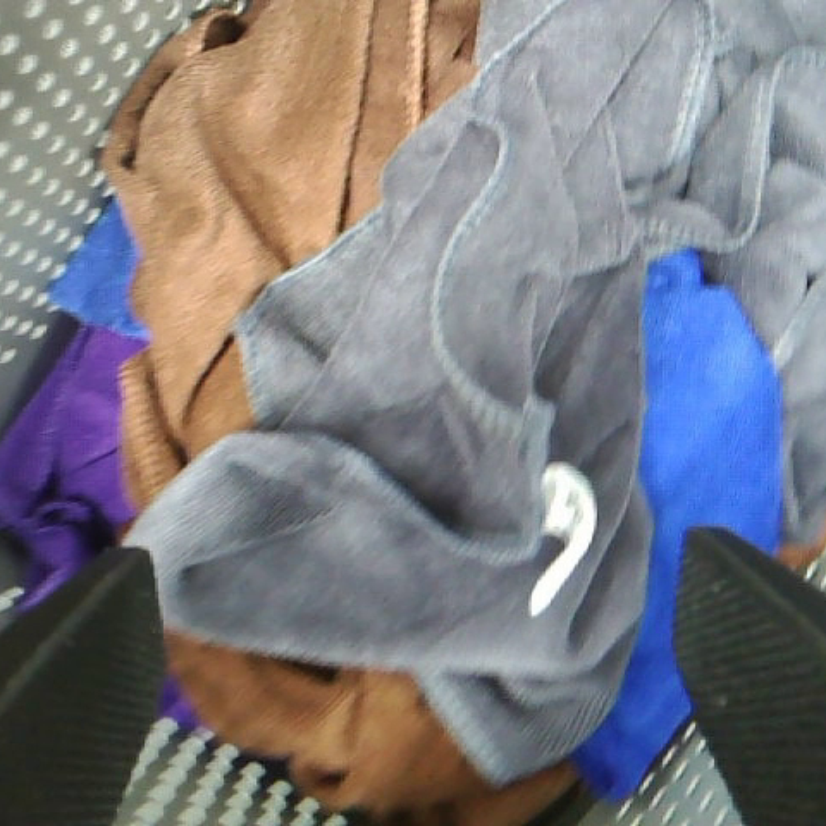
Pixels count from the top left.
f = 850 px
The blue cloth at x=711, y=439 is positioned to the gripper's right.
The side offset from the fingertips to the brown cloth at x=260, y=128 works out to 4 centimeters to the left.
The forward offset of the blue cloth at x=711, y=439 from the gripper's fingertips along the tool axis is 13 centimeters.
